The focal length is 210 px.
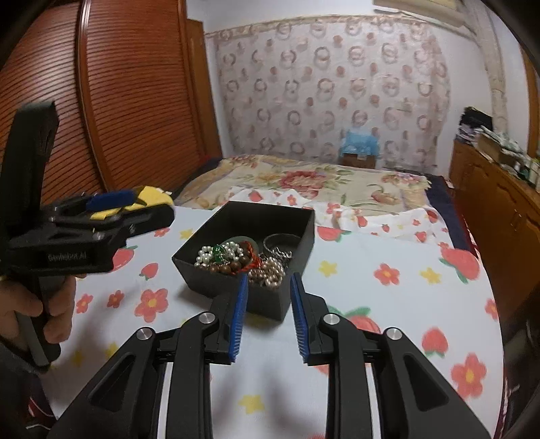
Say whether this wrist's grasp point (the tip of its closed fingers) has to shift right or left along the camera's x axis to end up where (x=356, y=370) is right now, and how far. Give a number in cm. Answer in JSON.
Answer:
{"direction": "right", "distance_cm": 2.7}

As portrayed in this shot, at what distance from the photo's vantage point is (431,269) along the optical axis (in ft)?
0.69

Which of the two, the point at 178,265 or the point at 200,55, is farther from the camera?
the point at 200,55

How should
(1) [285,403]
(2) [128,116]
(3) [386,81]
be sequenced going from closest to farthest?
(1) [285,403] < (2) [128,116] < (3) [386,81]

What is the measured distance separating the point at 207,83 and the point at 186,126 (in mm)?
1115

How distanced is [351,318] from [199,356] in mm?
179

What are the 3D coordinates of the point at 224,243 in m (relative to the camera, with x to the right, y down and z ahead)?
(-0.062, 0.022, 0.286)

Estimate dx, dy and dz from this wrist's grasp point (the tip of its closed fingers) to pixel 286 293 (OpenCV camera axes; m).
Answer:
(0.015, 0.024, 0.056)

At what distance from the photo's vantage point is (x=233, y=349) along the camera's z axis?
2.60 inches

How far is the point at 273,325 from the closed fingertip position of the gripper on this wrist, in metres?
0.09

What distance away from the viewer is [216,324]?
0.07 metres

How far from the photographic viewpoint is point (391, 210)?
823mm

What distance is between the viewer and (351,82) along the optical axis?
143.7 centimetres

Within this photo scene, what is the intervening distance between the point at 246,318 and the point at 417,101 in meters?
2.09

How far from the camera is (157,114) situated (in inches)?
34.62

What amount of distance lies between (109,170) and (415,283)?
3.544 ft

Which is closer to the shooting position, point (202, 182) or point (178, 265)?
point (178, 265)

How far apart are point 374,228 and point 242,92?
1947 millimetres

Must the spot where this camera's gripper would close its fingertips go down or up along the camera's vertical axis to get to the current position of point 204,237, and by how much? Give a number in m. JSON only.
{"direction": "up", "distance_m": 0.024}

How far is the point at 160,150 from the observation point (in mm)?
969

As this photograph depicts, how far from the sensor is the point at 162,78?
82.1 cm

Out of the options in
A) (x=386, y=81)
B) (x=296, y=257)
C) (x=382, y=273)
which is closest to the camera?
(x=296, y=257)

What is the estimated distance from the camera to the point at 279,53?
1468 mm

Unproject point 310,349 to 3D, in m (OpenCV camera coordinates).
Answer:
(0.015, 0.044, 0.065)

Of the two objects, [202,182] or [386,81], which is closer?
[202,182]

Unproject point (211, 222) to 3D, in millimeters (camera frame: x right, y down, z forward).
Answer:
(-77, -7, 268)

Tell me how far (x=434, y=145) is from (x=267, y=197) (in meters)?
1.73
